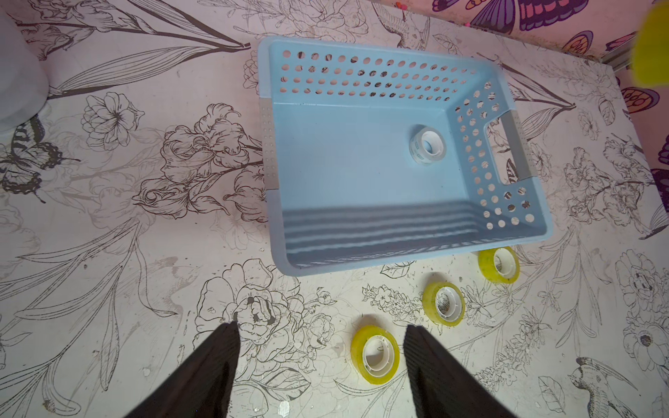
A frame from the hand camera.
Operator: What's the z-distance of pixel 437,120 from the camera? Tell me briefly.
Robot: 350 millimetres or so.
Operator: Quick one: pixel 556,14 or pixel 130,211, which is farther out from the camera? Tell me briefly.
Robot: It would be pixel 556,14.
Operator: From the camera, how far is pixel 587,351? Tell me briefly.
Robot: Approximately 318 millimetres.
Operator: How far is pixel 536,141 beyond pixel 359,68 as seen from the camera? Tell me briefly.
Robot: 132 millimetres.
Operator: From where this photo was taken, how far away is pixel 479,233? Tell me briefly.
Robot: Approximately 310 millimetres.
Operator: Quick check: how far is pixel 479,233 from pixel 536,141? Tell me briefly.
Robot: It's about 224 millimetres.
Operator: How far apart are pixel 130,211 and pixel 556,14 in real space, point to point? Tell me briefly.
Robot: 742 millimetres
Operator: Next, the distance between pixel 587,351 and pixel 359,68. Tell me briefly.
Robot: Best guess: 462 millimetres.
